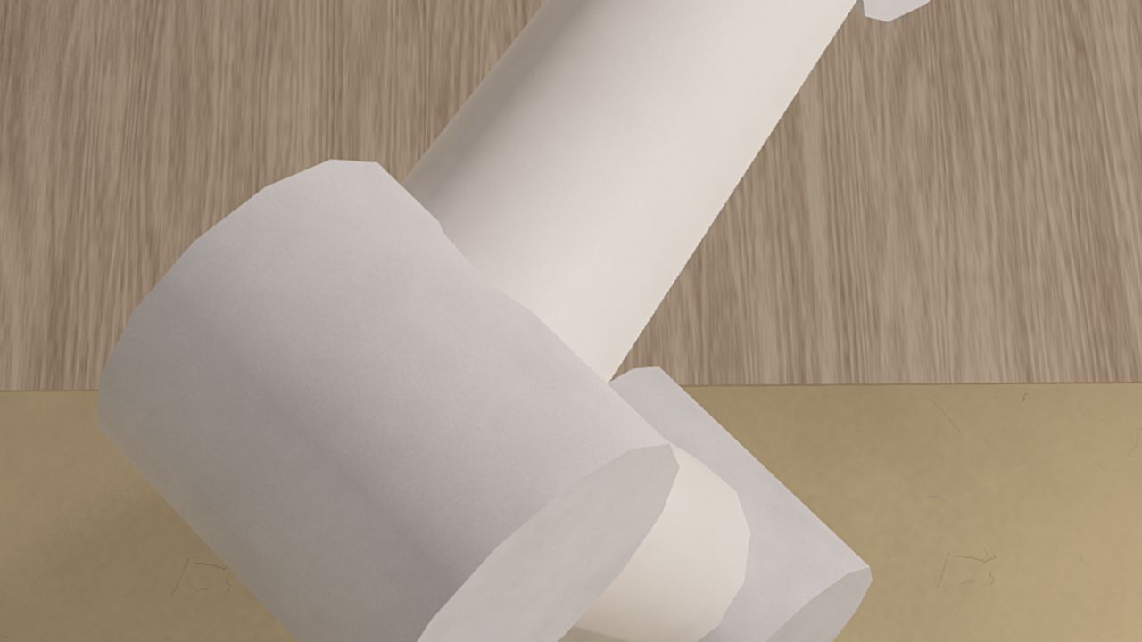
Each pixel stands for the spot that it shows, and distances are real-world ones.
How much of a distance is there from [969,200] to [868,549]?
2.973 feet

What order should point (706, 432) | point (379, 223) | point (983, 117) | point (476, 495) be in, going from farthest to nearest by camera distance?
point (983, 117) > point (706, 432) > point (379, 223) > point (476, 495)

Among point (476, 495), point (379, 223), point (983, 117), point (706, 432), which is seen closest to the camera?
point (476, 495)

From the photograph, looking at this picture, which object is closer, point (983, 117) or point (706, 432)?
point (706, 432)

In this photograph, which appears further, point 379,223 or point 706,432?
point 706,432

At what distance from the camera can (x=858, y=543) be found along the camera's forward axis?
1.058m

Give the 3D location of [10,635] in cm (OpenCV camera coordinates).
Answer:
(-22.7, 12.8, 103.3)

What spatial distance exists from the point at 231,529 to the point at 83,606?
443mm

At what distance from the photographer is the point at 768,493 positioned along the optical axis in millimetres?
908

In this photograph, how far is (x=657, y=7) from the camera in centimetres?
71.6

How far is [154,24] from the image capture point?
6.519 ft

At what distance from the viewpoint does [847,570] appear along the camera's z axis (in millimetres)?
894

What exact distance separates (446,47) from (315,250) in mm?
1380

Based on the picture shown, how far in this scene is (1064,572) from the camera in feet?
3.457

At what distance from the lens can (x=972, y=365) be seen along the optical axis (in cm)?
186.1

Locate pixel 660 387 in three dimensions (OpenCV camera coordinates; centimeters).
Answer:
(3.3, 2.4, 92.9)

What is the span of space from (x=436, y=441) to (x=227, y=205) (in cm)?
134.4

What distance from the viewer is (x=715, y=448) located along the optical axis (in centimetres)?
91.3

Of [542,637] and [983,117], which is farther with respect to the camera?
[983,117]

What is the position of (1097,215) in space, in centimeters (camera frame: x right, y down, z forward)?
(39.7, -8.0, 192.2)

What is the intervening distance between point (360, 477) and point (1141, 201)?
4.671ft

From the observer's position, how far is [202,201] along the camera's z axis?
1914 mm

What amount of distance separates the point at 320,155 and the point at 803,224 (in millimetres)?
369
